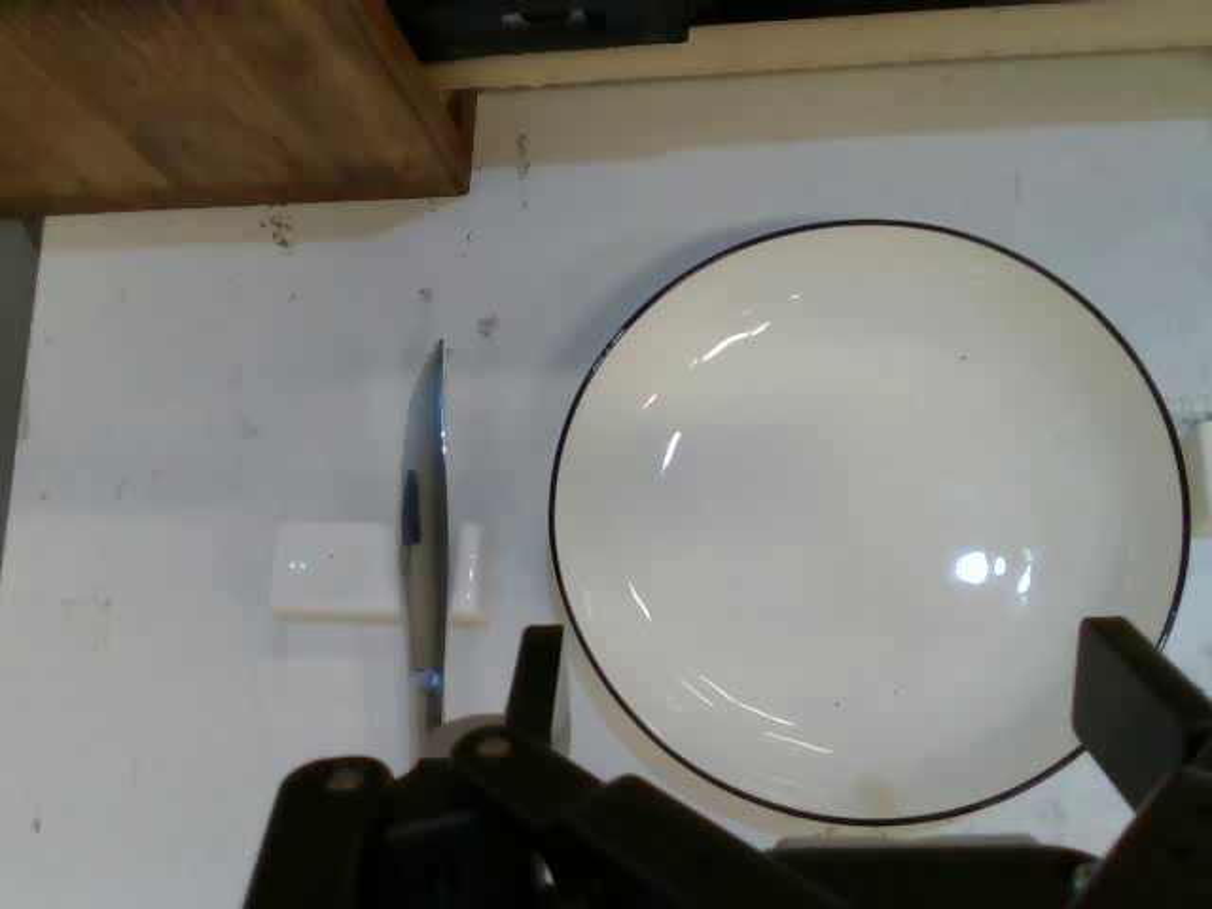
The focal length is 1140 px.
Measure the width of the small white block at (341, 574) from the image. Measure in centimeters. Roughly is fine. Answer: 4 cm
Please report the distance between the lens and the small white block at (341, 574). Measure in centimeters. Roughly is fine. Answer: 38 cm
